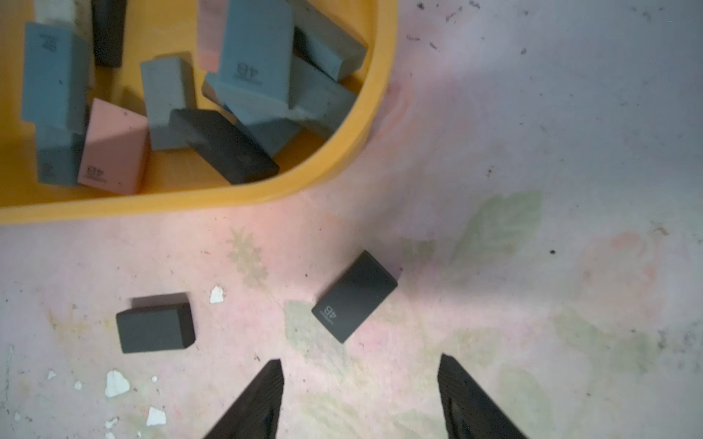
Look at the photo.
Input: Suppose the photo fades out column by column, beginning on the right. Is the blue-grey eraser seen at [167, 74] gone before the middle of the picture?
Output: no
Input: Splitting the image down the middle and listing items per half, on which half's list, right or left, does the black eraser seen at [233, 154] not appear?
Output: right
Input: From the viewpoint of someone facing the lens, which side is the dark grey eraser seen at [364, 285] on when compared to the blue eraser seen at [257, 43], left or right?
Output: left
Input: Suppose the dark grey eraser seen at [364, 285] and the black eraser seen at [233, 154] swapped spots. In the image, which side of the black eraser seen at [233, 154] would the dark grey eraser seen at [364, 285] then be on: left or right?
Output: left
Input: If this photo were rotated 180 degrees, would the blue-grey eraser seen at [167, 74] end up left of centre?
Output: no
